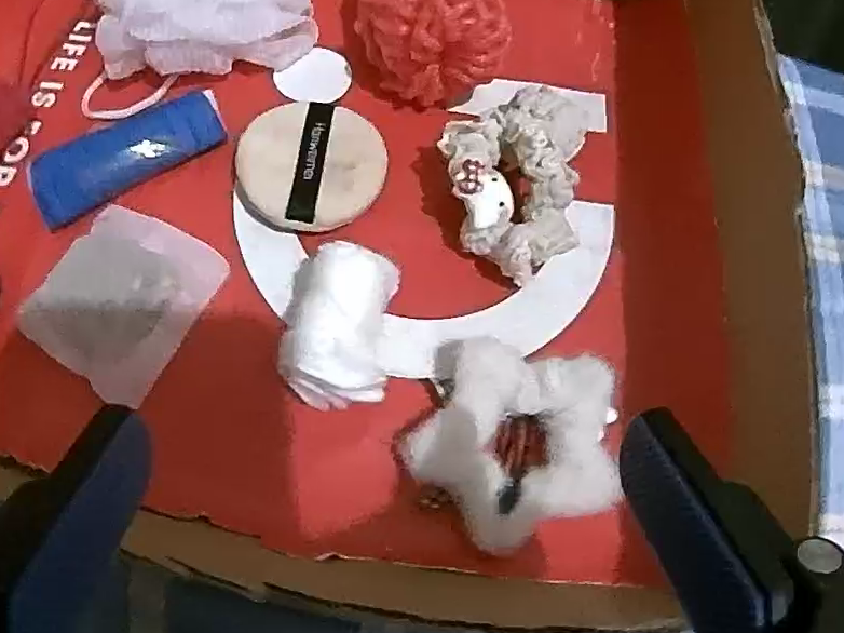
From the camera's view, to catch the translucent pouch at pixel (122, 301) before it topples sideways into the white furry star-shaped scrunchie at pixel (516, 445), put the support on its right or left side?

Right

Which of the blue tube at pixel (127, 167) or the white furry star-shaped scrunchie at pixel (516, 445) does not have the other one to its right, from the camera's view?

The white furry star-shaped scrunchie

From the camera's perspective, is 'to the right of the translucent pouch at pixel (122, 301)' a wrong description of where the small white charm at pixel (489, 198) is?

No

